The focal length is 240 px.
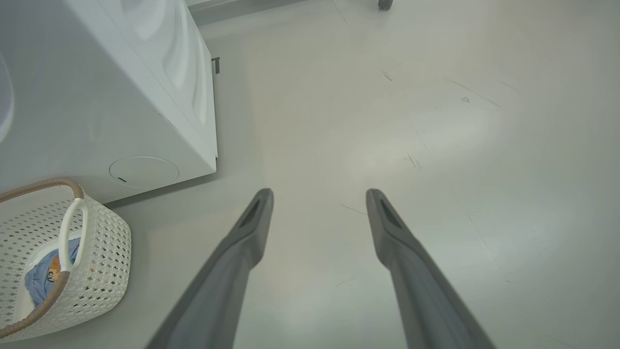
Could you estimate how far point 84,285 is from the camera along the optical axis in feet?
1.059

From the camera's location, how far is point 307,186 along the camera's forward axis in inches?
19.07

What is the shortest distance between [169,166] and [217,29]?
0.635 meters

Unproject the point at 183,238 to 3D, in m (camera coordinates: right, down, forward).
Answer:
(-0.241, 0.129, 0.455)

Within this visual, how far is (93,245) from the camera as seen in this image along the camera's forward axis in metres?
0.352

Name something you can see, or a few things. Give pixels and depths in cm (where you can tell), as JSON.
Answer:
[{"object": "blue clothes", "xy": [38, 280]}, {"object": "washing machine", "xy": [97, 97], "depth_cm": 28.9}, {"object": "basket", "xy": [102, 271], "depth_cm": 35.8}]

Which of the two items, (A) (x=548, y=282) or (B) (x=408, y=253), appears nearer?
(B) (x=408, y=253)

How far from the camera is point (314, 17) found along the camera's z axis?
0.807 m

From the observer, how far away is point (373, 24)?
75.4 cm

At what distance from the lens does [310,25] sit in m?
0.785

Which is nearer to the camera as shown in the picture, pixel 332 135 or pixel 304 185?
pixel 304 185

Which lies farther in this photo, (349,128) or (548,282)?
(349,128)

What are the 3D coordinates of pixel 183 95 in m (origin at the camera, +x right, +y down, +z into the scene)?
(-0.224, -0.139, 0.423)

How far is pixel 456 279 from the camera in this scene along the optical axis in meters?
0.368

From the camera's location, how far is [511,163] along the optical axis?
464 mm

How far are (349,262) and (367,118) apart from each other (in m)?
0.331

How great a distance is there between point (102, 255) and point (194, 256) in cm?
13.9

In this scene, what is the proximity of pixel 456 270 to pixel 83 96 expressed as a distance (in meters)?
0.585
